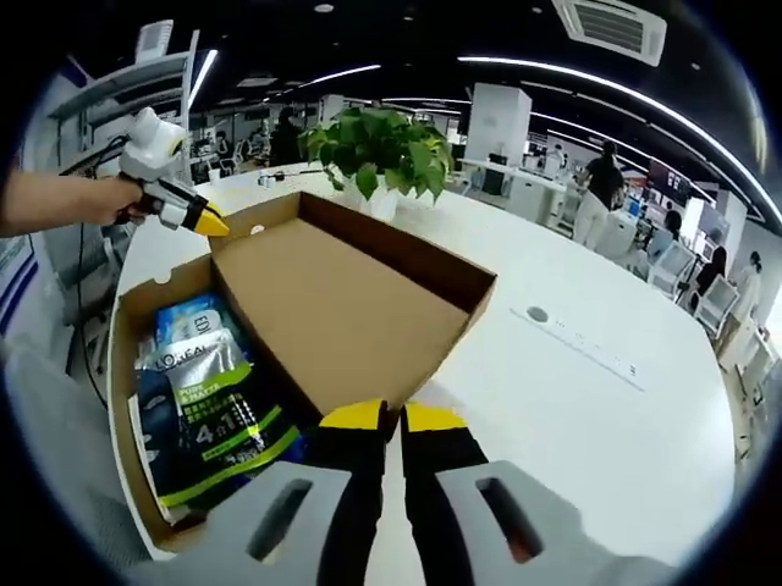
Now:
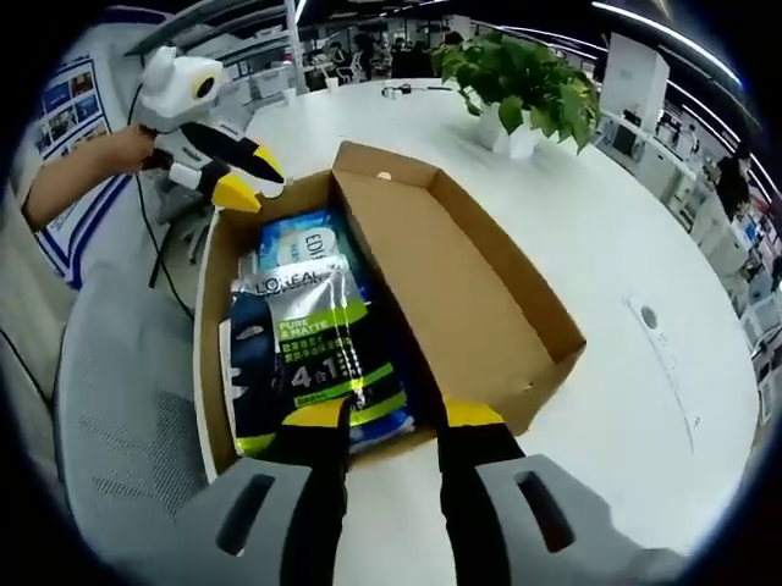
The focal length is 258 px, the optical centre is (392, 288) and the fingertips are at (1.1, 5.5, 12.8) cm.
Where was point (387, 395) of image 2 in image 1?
[281, 434]
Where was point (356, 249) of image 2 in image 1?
[236, 321]
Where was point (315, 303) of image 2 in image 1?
[207, 370]
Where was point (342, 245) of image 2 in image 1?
[226, 322]
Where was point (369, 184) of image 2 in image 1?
[243, 248]
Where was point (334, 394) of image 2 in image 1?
[235, 442]
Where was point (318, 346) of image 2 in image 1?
[214, 405]
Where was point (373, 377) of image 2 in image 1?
[266, 421]
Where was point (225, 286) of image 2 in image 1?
[129, 365]
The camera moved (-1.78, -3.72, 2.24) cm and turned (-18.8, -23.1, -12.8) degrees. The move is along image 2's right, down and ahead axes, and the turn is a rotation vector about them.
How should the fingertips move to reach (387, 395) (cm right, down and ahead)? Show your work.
In image 1: (281, 434)
Lens distortion: too large to triangulate
Estimated depth ≈ 15.4 cm
Right of the camera ≈ -0.3 cm
Down from the camera ≈ 6.8 cm
Offset = (right, down, depth) − fingertips = (-0.3, 6.8, 15.4) − (1.1, 5.5, 12.8) = (-1.4, 1.3, 2.6) cm
Is that point where the fingertips would close? no
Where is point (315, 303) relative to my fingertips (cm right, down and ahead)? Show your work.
In image 1: (207, 370)
Lens distortion: too large to triangulate
Estimated depth ≈ 20.8 cm
Right of the camera = (x − centre x) × depth ÷ focal length = (315 − 392) × 20.8 ÷ 258 = -6.2 cm
Down from the camera = (y − centre y) × depth ÷ focal length = (303 − 288) × 20.8 ÷ 258 = 1.2 cm
Offset = (right, down, depth) − fingertips = (-6.2, 1.2, 20.8) − (1.1, 5.5, 12.8) = (-7.3, -4.3, 8.0) cm
Is that point where the fingertips would close? no
